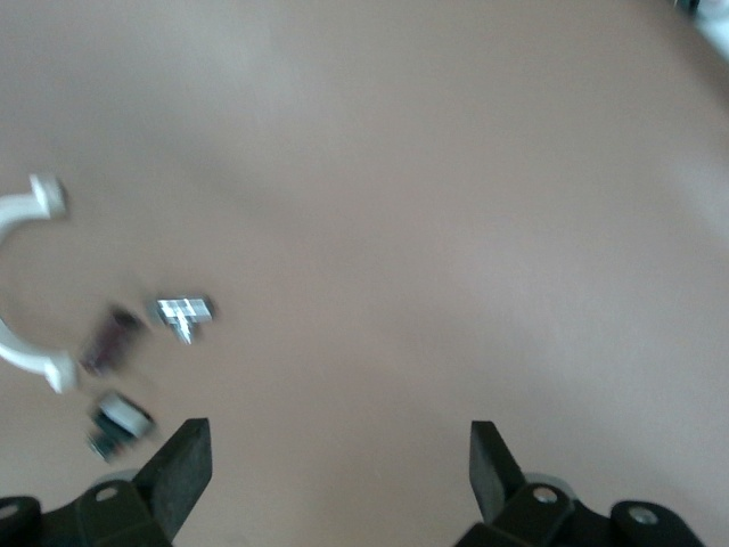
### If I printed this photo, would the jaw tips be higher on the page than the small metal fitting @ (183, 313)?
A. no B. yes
A.

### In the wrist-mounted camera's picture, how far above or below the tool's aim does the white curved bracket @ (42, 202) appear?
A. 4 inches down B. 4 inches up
B.

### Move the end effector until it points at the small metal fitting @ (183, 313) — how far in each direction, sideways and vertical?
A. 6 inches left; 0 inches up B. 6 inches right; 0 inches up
A.

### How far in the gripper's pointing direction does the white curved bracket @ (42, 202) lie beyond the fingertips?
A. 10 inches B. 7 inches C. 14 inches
A.

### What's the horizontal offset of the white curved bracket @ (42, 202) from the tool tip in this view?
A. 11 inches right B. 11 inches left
B.

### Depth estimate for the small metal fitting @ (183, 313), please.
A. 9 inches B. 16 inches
B.

